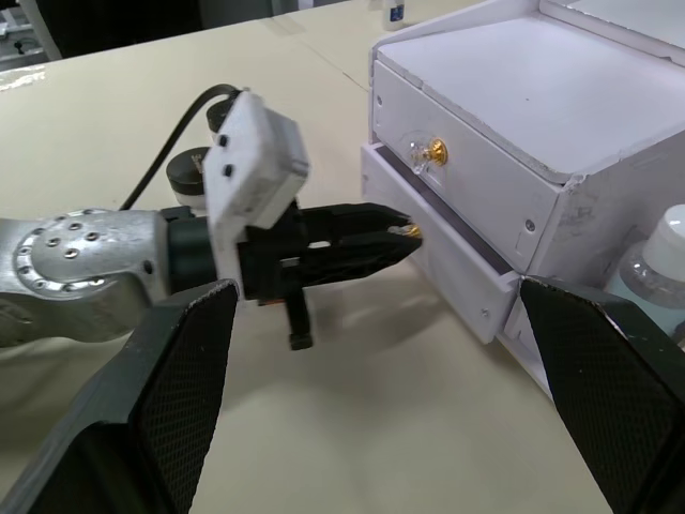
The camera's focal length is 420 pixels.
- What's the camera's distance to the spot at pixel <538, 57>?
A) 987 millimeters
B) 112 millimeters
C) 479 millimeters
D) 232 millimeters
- D
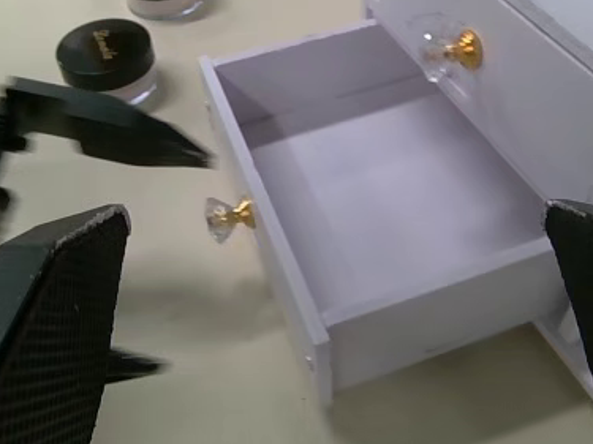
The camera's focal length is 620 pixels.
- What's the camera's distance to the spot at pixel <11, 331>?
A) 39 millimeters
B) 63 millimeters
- B
